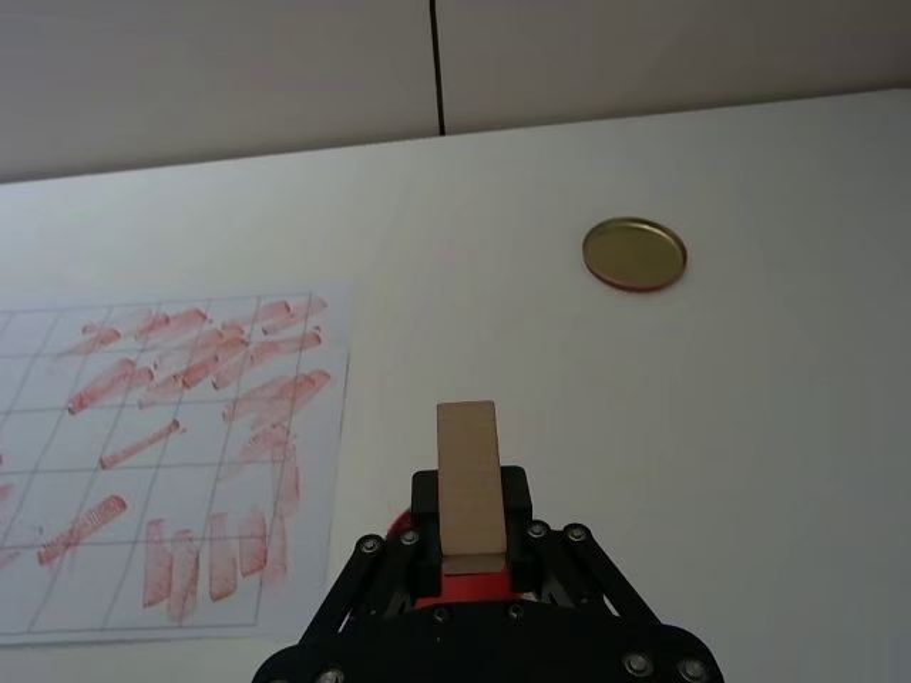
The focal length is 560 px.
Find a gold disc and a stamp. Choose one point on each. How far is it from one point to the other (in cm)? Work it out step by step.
Gold disc: at (635, 253), depth ≈ 36.9 cm
Stamp: at (467, 493), depth ≈ 15.6 cm
Offset in the image plane ≈ 15.4 cm
Depth offset = 36.9 − 15.6 = 21.3 cm
Total distance = √(offset in the image plane² + depth offset²) = √(15.4² + 21.3²) = 26.3 cm
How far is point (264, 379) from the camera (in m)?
0.323
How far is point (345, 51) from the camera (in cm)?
41.3
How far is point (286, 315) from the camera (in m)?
0.352
